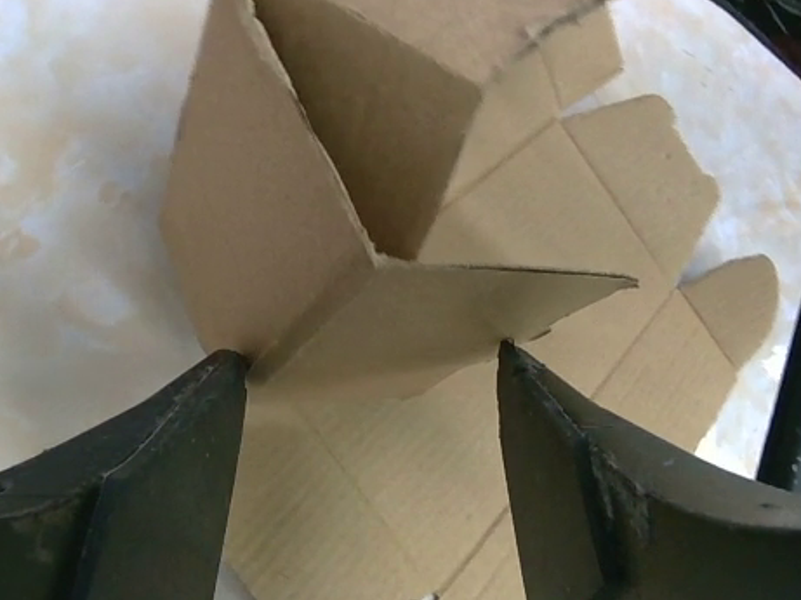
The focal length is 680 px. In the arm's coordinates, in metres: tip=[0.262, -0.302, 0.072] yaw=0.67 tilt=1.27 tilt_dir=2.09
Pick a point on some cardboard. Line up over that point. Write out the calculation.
Cardboard: at (402, 37)
Going straight down, the gripper lands at: (289, 401)
Gap right in the picture: about -0.028 m, ignoring height (the point only appears right of the landing spot because of the viewpoint)
Gap up in the picture: about 0.027 m
Picture right, in the arm's axes = (cos(yaw), sin(yaw)) = (cos(0.67), sin(0.67)) = (0.784, 0.621)
Picture up, in the arm's axes = (-sin(yaw), cos(yaw)) = (-0.621, 0.784)
Move = gap right * picture right + gap up * picture up = -0.028 * (0.784, 0.621) + 0.027 * (-0.621, 0.784) = (-0.039, 0.004) m
Target = tip + move = (0.262, -0.302) + (-0.039, 0.004) = (0.223, -0.298) m
Distance to move = sqrt((-0.039)^2 + 0.004^2) = 0.039 m
Already lined up (within 0.02 m)? 0.039 >= 0.02, so no
